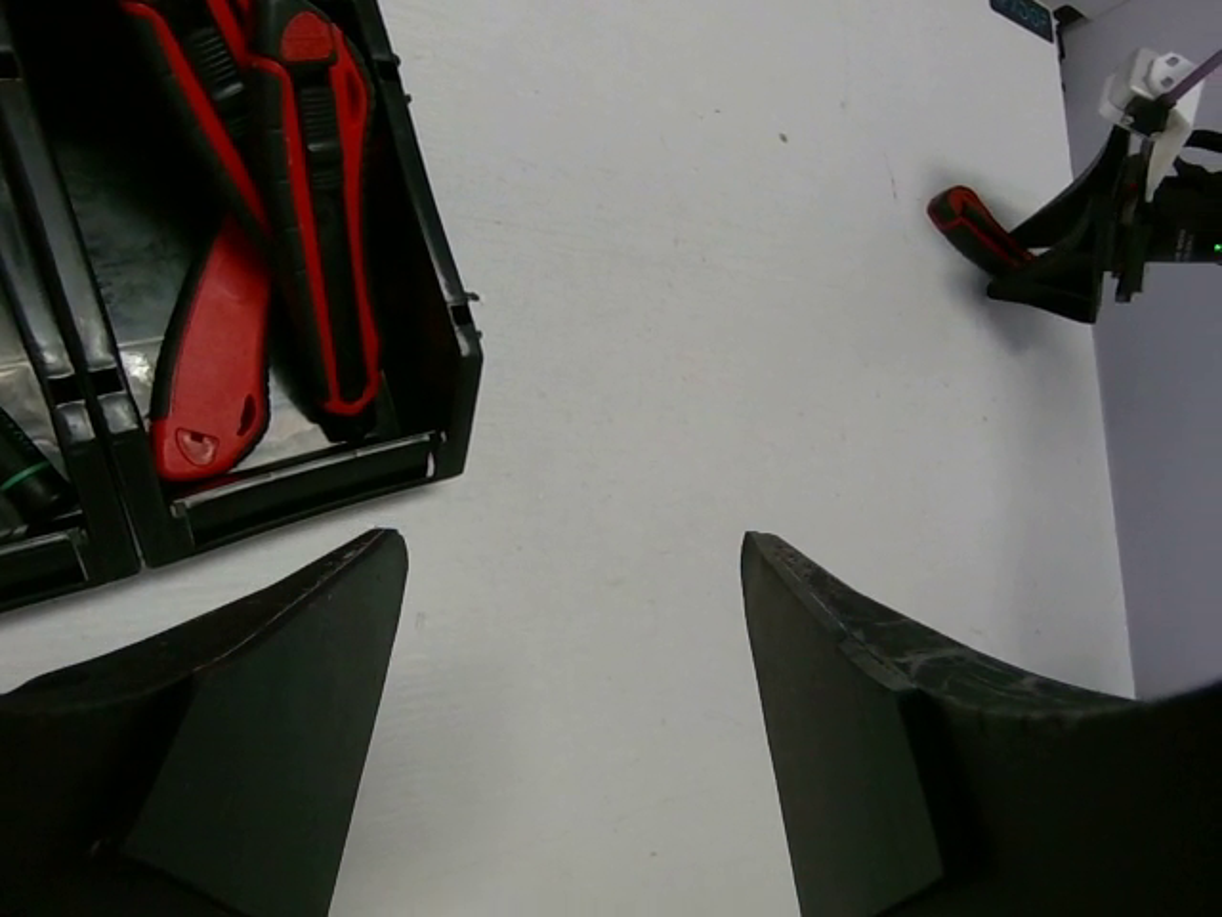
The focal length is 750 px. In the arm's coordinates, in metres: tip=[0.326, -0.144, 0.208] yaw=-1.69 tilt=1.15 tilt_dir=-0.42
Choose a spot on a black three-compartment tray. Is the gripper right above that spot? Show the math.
Black three-compartment tray: at (111, 209)
Where the gripper would land: (325, 574)
Offset right in the image ≈ -0.088 m
Offset up in the image ≈ 0.133 m
Image right, in the arm's axes = (cos(yaw), sin(yaw)) = (cos(-1.69), sin(-1.69)) = (-0.119, -0.993)
Image up, in the arm's axes = (-sin(yaw), cos(yaw)) = (0.993, -0.119)
Move = offset right × image right + offset up × image up = -0.088 × (-0.119, -0.993) + 0.133 × (0.993, -0.119) = (0.143, 0.072) m
New position = tip + move = (0.326, -0.144) + (0.143, 0.072) = (0.469, -0.072) m
Length of the move = √(0.143² + 0.072²) = 0.160 m
Lined up (within 0.02 m)? 0.160 ≥ 0.02, so no
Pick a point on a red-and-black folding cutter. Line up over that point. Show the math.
Red-and-black folding cutter: at (270, 86)
Where the gripper would land: (325, 574)
Offset right in the image ≈ -0.049 m
Offset up in the image ≈ 0.143 m
Image right, in the arm's axes = (cos(yaw), sin(yaw)) = (cos(-1.69), sin(-1.69)) = (-0.119, -0.993)
Image up, in the arm's axes = (-sin(yaw), cos(yaw)) = (0.993, -0.119)
Move = offset right × image right + offset up × image up = -0.049 × (-0.119, -0.993) + 0.143 × (0.993, -0.119) = (0.148, 0.032) m
New position = tip + move = (0.326, -0.144) + (0.148, 0.032) = (0.474, -0.112) m
Length of the move = √(0.148² + 0.032²) = 0.151 m
Lined up before the move (within 0.02 m)? 0.151 ≥ 0.02, so no
